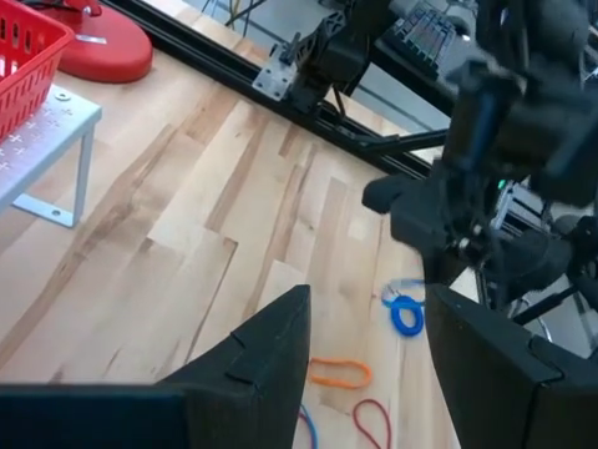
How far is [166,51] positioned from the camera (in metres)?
0.634

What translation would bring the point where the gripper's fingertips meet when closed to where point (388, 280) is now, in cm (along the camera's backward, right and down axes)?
(-42.5, 10.0, 5.4)

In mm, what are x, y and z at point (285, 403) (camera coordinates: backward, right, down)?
(-76, -2, 34)

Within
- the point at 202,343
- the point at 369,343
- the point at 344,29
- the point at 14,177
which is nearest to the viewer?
the point at 14,177

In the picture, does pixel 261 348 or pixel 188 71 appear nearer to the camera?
pixel 261 348

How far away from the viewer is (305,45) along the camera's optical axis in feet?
1.963

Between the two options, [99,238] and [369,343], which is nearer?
[99,238]

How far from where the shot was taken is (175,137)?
53.0 cm

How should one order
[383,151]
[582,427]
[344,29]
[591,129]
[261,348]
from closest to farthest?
1. [582,427]
2. [261,348]
3. [591,129]
4. [344,29]
5. [383,151]

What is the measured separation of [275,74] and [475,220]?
49.2 cm

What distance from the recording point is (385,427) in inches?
15.71

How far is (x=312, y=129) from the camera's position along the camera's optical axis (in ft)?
2.193

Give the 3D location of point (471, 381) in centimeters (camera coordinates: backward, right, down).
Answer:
(-7.7, 3.4, 3.1)

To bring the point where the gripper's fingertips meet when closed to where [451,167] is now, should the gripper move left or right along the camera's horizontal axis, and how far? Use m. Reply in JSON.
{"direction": "right", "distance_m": 0.103}

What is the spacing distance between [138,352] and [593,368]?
0.354m

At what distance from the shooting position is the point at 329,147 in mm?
668

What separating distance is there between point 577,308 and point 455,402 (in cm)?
280.5

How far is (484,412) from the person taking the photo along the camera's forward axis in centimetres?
7.2

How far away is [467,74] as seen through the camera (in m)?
0.305

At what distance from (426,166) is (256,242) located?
0.404 meters

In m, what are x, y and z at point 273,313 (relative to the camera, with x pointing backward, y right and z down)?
(-0.085, -0.005, 0.019)

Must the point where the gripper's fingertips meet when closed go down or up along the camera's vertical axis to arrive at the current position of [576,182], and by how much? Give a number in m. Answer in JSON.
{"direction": "up", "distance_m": 0.047}

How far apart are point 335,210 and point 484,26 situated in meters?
0.327

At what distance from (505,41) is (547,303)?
1587 millimetres

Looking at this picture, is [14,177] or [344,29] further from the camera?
[344,29]

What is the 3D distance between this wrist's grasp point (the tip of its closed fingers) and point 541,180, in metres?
0.210

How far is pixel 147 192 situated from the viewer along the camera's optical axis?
459 millimetres
